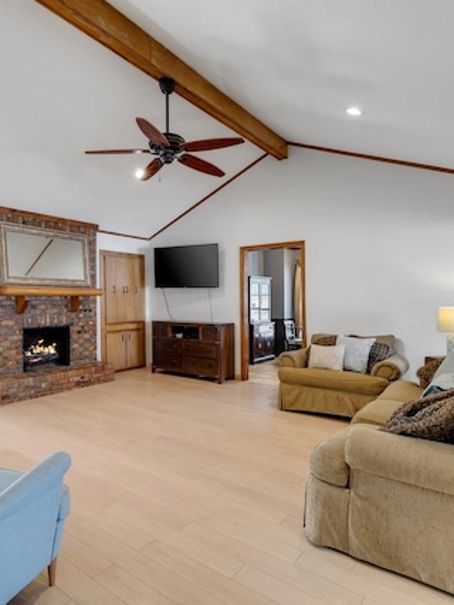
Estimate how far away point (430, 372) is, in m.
3.731
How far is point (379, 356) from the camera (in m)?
4.621
